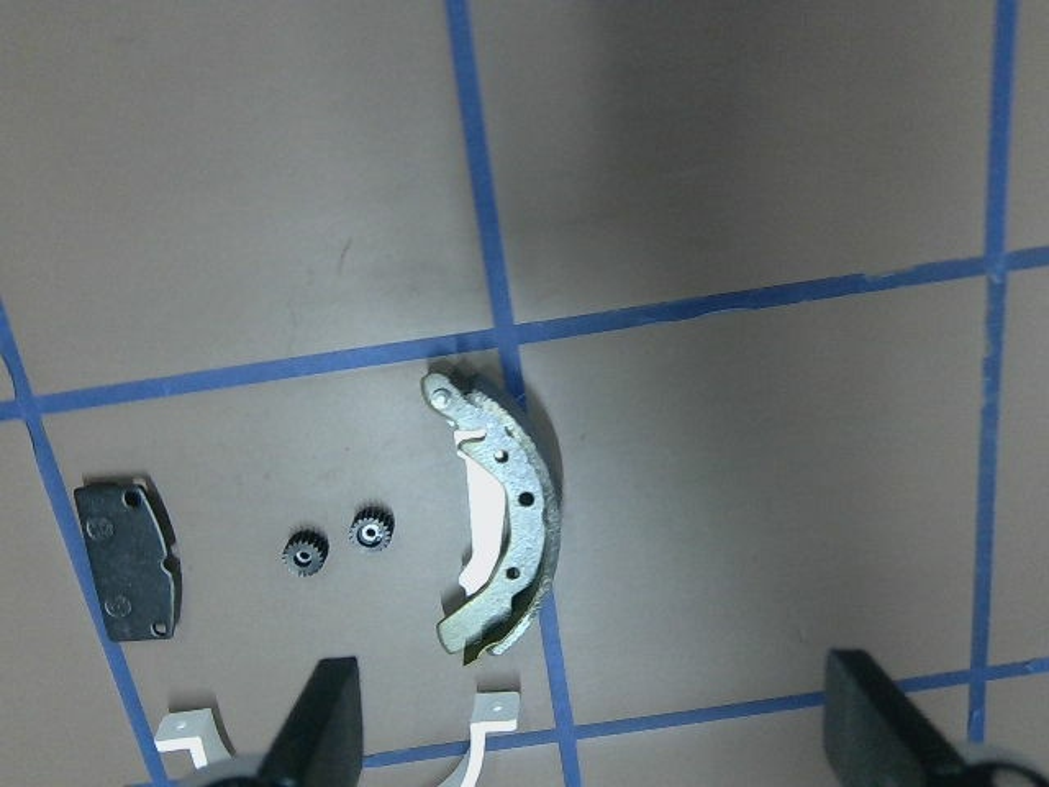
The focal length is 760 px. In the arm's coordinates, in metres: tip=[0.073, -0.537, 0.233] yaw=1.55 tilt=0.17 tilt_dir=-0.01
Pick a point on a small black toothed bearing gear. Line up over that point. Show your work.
Small black toothed bearing gear: pixel (307, 548)
Going straight down, the gripper lands at: (551, 380)
Gap right in the image ≈ -0.131 m
Gap up in the image ≈ -0.091 m
Image right, in the arm's axes = (cos(yaw), sin(yaw)) = (cos(1.55), sin(1.55)) = (0.021, 1.000)
Image up, in the arm's axes = (-sin(yaw), cos(yaw)) = (-1.000, 0.021)
Move = gap right * image right + gap up * image up = -0.131 * (0.021, 1.000) + (-0.091) * (-1.000, 0.021) = (0.088, -0.133) m
Goal = tip + move = (0.073, -0.537) + (0.088, -0.133) = (0.161, -0.670) m
Length of the move = sqrt(0.088^2 + (-0.133)^2) = 0.159 m
Lined up already (within 0.02 m)? 0.159 >= 0.02, so no
